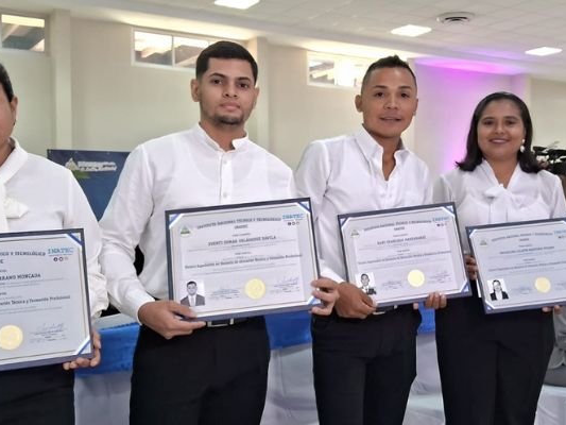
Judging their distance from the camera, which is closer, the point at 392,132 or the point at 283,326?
the point at 392,132

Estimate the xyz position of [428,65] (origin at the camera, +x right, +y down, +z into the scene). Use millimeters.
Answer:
(2635, -2664, 11971)

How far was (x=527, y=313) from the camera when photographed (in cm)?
229

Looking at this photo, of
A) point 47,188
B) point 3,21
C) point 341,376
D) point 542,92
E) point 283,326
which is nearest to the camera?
point 47,188

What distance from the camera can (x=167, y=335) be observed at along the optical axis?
1.64 meters

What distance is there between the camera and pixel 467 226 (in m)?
2.30

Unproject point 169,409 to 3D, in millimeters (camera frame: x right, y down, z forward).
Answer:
(-294, 510, 1712)

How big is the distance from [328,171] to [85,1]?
6.95 m

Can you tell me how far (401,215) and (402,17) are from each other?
756 cm

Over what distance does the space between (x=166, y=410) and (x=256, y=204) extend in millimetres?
586

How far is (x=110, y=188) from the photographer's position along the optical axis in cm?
796

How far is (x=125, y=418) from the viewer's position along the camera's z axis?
2.39 m

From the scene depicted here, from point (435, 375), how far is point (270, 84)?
25.1ft

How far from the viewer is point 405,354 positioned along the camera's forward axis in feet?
6.84

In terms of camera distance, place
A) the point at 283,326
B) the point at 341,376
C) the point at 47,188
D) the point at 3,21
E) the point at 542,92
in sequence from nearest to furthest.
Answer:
the point at 47,188, the point at 341,376, the point at 283,326, the point at 3,21, the point at 542,92

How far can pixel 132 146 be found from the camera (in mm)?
9248

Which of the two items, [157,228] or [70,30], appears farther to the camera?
[70,30]

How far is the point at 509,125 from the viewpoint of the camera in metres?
2.41

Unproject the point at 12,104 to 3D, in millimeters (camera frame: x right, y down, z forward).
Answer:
(-669, -266, 1631)

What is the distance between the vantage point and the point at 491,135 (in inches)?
95.5

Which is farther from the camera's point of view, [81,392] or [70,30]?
[70,30]

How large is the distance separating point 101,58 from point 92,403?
7377mm

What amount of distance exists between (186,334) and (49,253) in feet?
1.29
